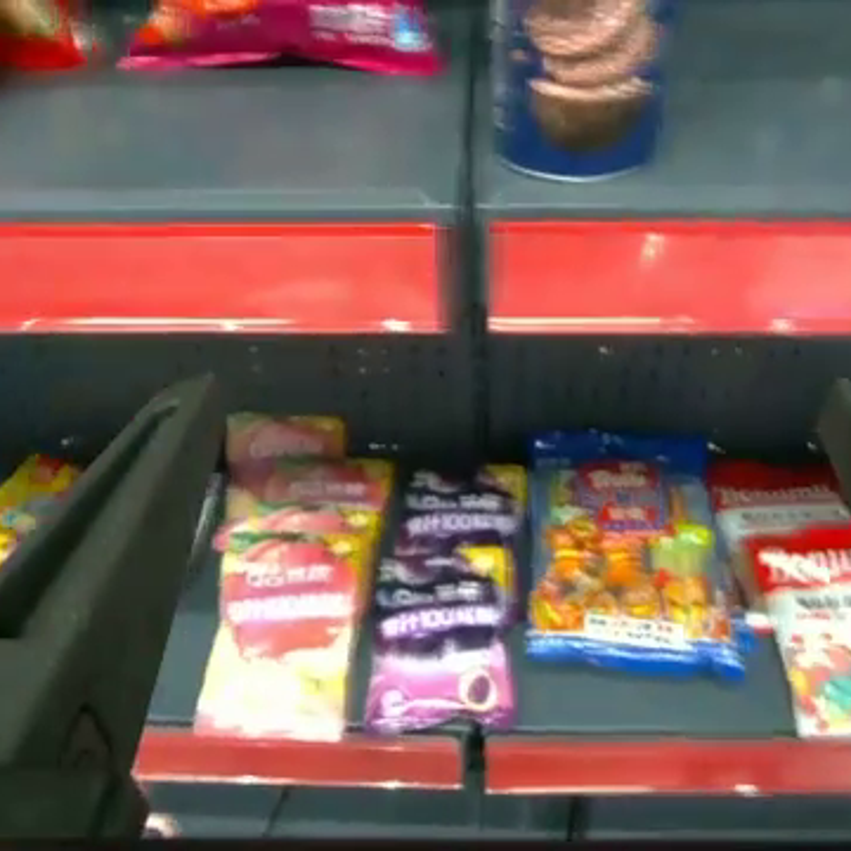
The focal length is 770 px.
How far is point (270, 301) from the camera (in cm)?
28.8
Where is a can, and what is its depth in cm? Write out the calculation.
Position in the image: (577, 48)
Edges: (495, 89), (663, 89)
Span in the image = 663 − 495 = 168 px
Physical span ≈ 6.3 cm
Distance = focal length × physical span / span in the image = 770 × 6.3 / 168 = 28.9 cm
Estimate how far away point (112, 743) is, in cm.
8.4
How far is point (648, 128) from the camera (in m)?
0.289
